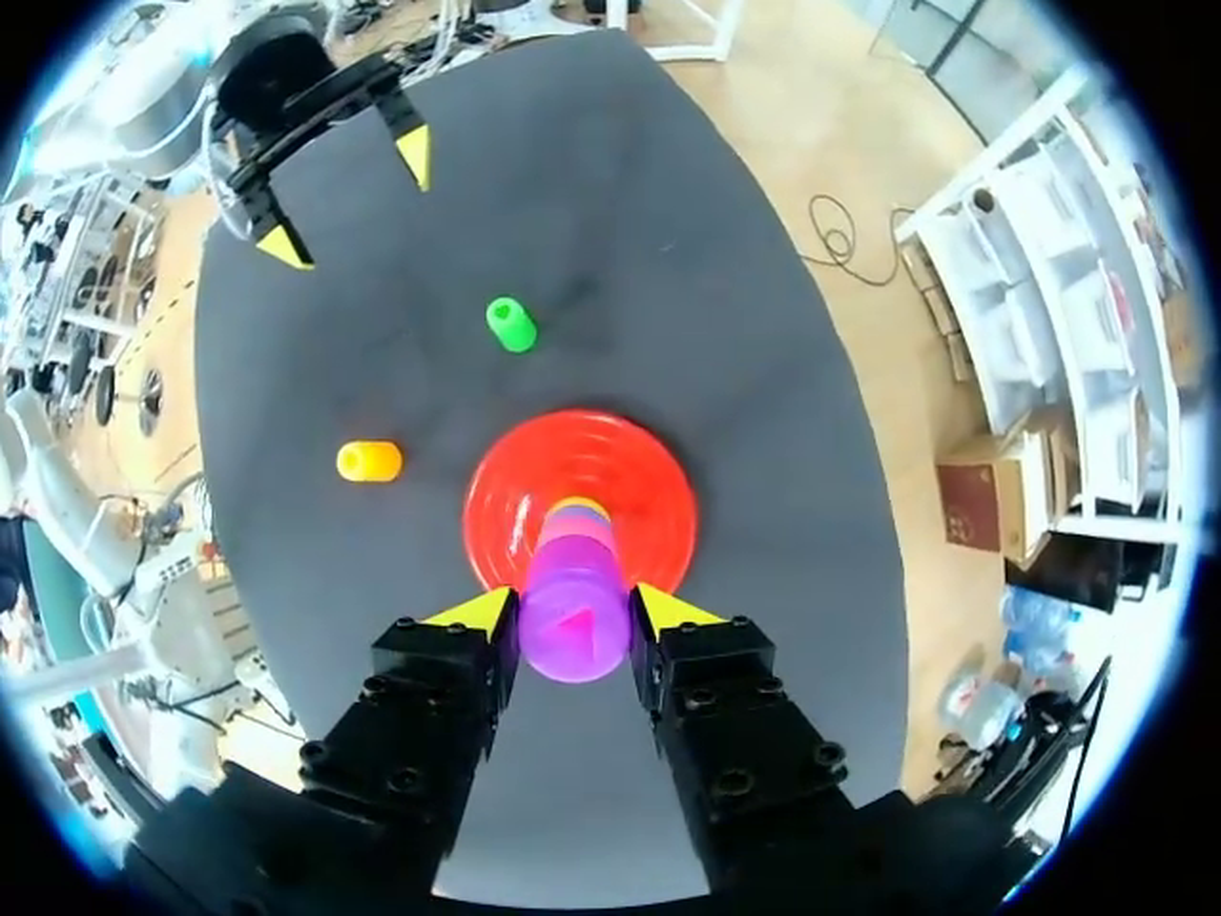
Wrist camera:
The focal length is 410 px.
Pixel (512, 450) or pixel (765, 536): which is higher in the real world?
pixel (512, 450)
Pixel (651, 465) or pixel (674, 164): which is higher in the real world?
pixel (651, 465)
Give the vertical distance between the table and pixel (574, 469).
about 0.9 in
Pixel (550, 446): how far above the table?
about 0.9 in
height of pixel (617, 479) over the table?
about 0.9 in
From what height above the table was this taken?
about 11.7 in
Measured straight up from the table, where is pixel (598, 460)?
about 0.9 in
